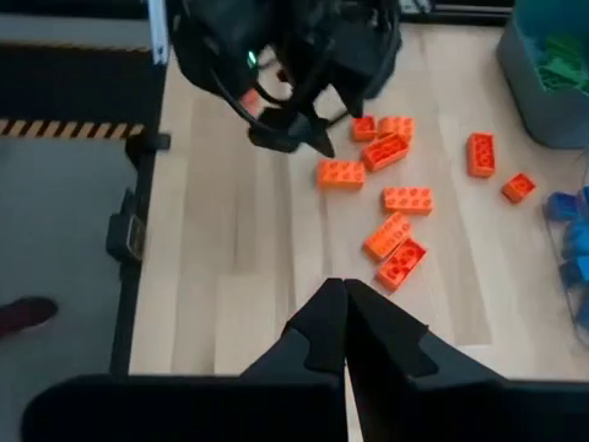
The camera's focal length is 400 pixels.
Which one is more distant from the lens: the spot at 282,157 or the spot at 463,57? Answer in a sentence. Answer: The spot at 463,57 is further away.
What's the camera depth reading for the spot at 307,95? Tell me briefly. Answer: Close to 35.5 centimeters.
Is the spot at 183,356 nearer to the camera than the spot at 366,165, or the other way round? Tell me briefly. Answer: Closer: the spot at 183,356
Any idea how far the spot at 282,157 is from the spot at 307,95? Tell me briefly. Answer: About 21.1 centimeters.
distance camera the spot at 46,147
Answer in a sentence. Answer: Its depth is about 154.0 centimeters.
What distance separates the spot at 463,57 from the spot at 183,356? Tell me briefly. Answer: 63.8 centimeters
